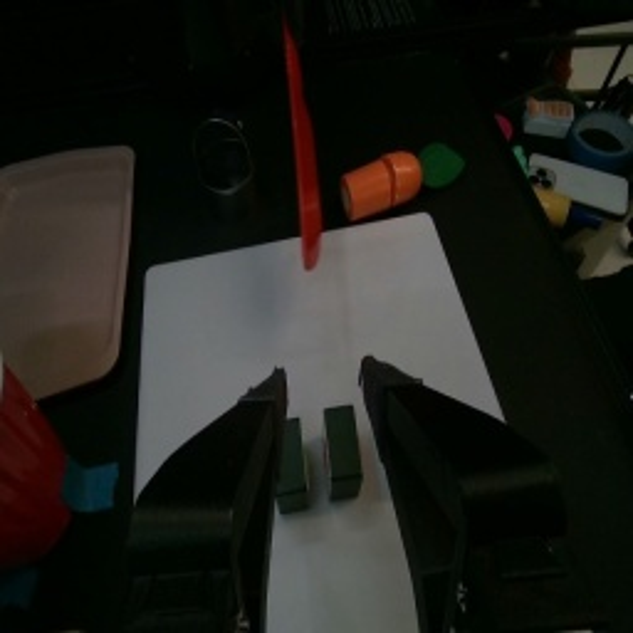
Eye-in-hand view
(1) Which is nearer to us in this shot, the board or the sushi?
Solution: sushi
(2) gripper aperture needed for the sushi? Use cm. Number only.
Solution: 2.0
